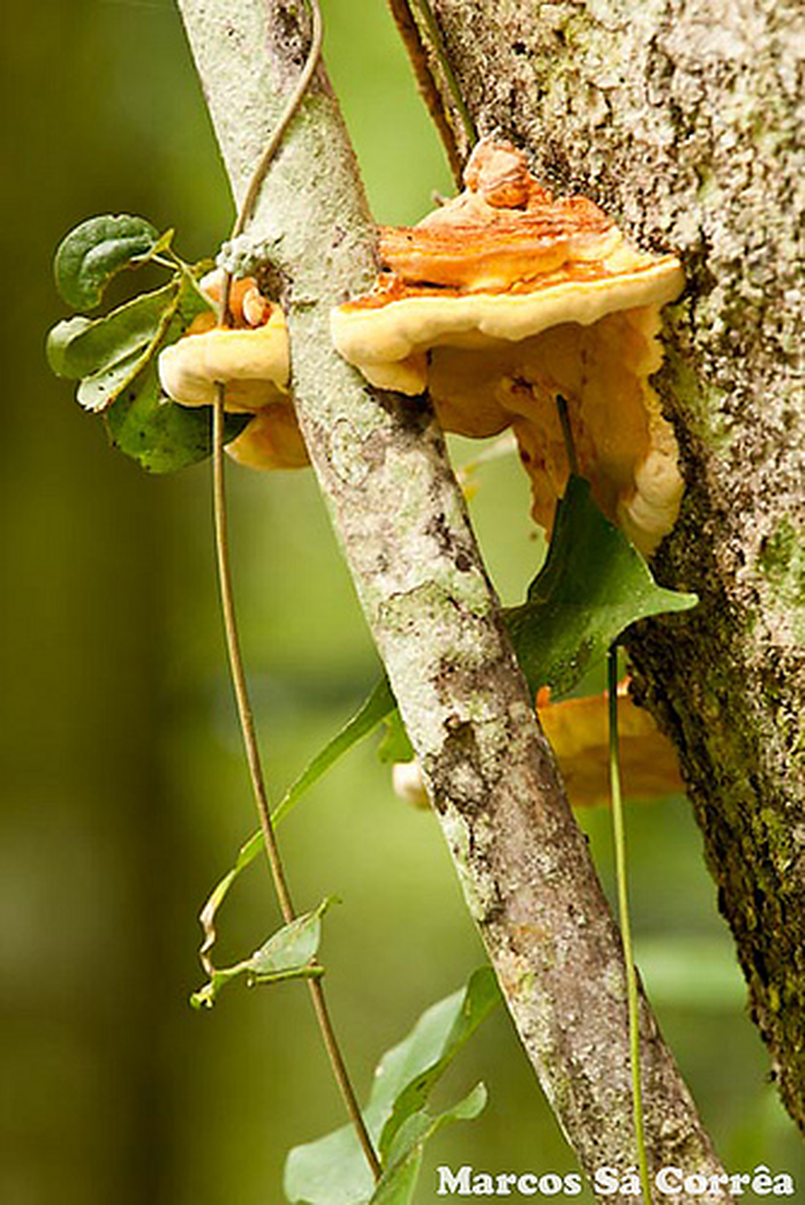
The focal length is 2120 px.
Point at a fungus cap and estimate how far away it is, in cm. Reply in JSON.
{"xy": [531, 338], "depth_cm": 64.7}
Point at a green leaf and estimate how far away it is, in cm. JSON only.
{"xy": [295, 796], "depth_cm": 67.4}
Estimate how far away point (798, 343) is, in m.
0.62
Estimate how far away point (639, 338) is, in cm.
64.8
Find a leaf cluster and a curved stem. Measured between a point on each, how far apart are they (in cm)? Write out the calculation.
Leaf cluster: at (131, 341), depth ~ 71.3 cm
Curved stem: at (256, 782), depth ~ 66.4 cm
Offset across the image ~ 15.1 cm
Depth offset = 71.3 - 66.4 = 4.9 cm
Distance = sqrt(offset across the image**2 + depth offset**2) = sqrt(15.1**2 + 4.9**2) = 15.9 cm
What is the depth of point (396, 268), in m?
0.62
